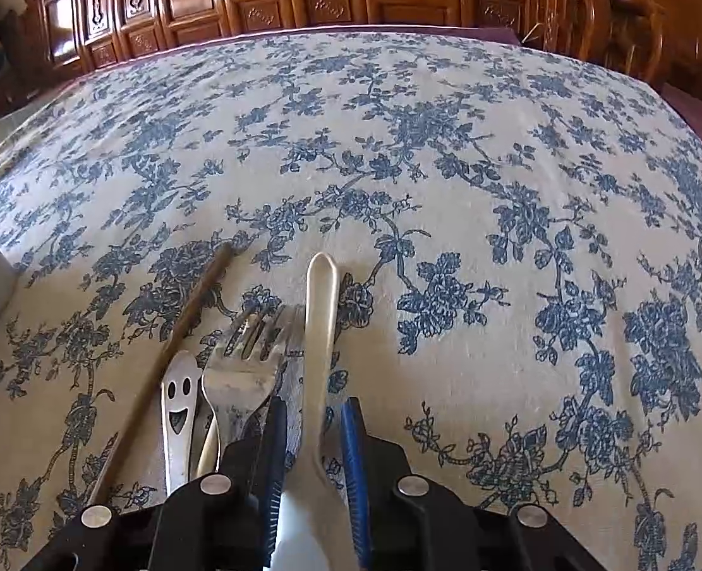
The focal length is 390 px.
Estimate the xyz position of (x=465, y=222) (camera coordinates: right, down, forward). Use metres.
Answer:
(0.058, -0.032, 0.189)

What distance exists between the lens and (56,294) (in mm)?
178

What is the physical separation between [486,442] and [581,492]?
42 mm

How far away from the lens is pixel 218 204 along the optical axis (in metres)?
0.213

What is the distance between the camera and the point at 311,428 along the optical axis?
0.117 metres

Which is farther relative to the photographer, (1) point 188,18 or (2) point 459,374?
(1) point 188,18

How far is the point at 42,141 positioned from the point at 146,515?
523mm

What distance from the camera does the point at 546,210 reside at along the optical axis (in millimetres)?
194

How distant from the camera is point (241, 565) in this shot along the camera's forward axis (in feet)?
0.194

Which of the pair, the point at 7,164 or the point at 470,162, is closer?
the point at 470,162

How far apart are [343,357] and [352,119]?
196 mm

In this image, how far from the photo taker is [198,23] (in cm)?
102.2

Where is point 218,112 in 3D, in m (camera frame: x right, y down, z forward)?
(-0.113, -0.156, 0.307)

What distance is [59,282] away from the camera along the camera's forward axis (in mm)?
185

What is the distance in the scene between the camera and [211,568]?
5.3cm

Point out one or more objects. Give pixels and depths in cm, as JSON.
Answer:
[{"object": "white ceramic spoon", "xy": [316, 458], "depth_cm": 11.2}, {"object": "smiley-faced utensil", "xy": [179, 414], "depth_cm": 13.0}, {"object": "fork", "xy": [241, 376], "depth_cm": 12.3}]

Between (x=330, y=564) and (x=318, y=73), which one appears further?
(x=318, y=73)

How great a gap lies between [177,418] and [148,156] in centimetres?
21.8
